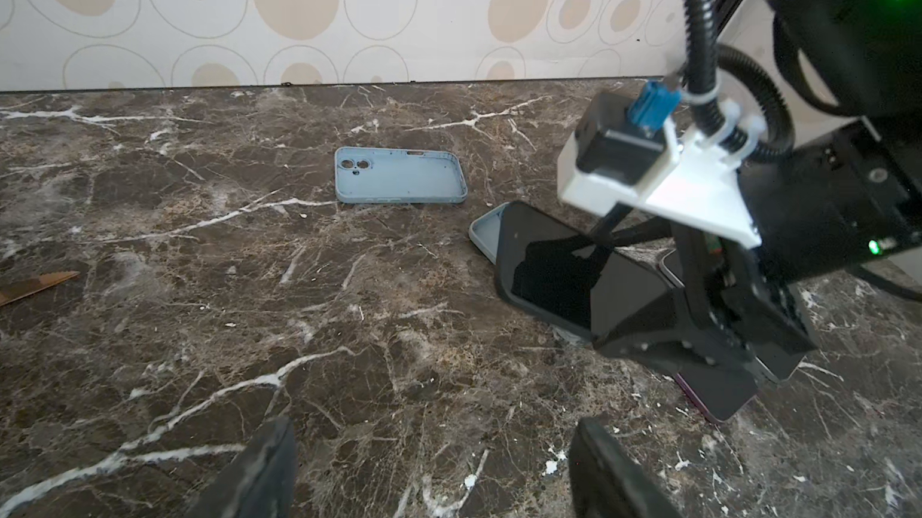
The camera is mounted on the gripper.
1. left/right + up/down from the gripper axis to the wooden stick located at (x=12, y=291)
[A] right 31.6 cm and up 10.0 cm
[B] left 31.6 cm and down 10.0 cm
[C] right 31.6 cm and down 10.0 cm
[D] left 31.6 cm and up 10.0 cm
[B] left 31.6 cm and down 10.0 cm
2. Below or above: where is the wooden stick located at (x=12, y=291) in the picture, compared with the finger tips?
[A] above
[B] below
[A] above
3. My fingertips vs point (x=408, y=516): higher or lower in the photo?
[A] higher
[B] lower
[A] higher
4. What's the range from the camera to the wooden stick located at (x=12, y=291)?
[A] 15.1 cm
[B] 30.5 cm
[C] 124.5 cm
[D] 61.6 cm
[B] 30.5 cm
